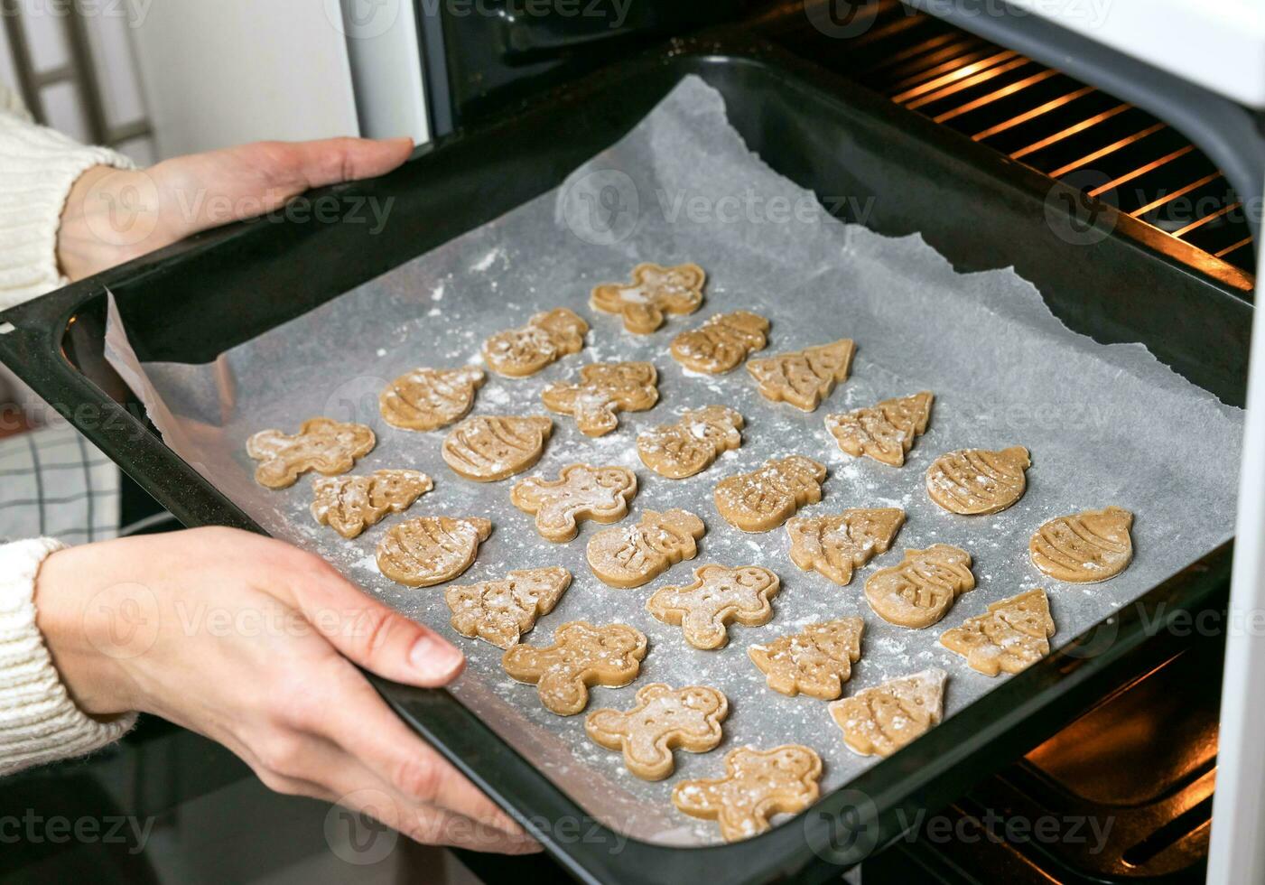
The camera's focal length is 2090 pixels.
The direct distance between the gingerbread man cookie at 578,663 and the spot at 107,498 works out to 0.39 metres.
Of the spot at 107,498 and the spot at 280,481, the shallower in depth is the spot at 280,481.
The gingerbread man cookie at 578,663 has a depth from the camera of 0.85 metres.
